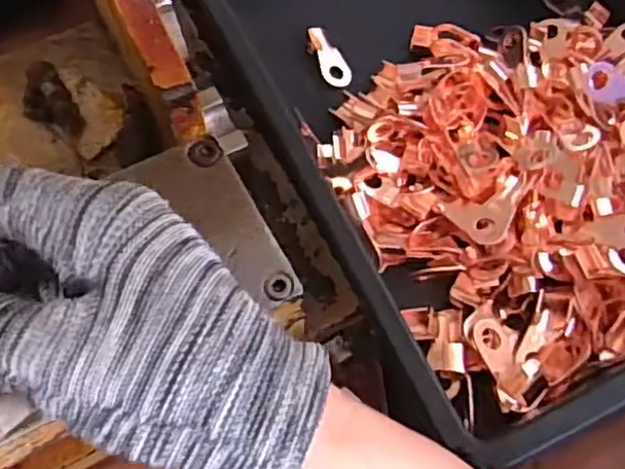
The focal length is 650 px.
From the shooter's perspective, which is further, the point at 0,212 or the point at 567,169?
the point at 567,169

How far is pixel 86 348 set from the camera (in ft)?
0.537

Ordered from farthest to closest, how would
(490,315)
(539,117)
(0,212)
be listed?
(539,117) > (490,315) > (0,212)

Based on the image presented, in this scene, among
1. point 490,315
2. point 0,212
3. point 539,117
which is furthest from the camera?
point 539,117

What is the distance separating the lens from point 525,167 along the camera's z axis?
13.33 inches

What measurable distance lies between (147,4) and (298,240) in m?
0.136

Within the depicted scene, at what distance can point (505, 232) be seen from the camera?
32.0 centimetres

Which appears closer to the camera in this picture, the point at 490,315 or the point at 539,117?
the point at 490,315

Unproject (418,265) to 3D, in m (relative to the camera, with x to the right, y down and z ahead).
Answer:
(0.052, 0.015, 0.330)

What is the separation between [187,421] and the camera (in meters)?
0.164

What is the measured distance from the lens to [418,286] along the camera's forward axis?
0.332m

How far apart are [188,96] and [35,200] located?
106 mm

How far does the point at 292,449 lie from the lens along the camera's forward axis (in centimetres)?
16.7

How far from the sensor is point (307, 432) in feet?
0.558

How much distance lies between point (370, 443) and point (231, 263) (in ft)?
0.313

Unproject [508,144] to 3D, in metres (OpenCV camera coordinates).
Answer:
(0.103, -0.049, 0.350)

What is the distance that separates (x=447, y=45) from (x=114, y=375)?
0.299 m

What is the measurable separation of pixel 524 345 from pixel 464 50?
174 mm

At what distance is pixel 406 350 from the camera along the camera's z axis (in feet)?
0.861

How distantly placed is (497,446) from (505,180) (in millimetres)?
133

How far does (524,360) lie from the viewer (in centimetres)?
30.3

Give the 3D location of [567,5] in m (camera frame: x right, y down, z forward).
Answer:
(0.161, -0.146, 0.414)
